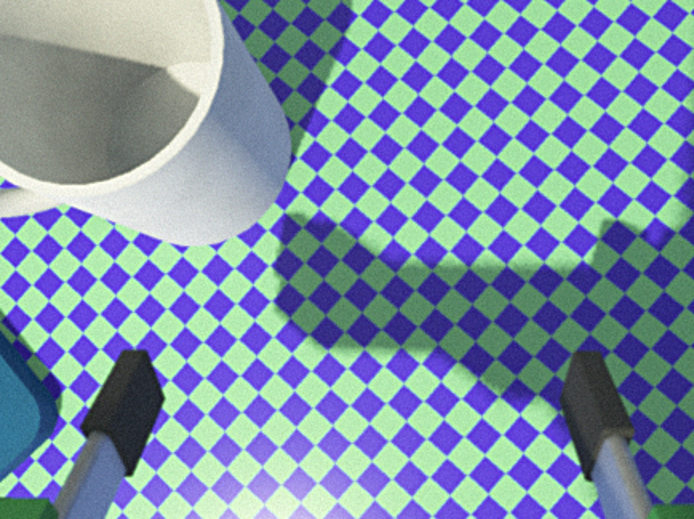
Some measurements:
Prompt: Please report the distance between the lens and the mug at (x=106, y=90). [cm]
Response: 21.5 cm

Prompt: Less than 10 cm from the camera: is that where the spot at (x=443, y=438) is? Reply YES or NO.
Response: NO

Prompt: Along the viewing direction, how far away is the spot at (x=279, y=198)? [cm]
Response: 21.7 cm

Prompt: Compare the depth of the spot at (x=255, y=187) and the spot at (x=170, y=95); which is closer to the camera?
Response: The spot at (x=255, y=187)

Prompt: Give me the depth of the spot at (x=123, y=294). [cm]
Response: 21.9 cm

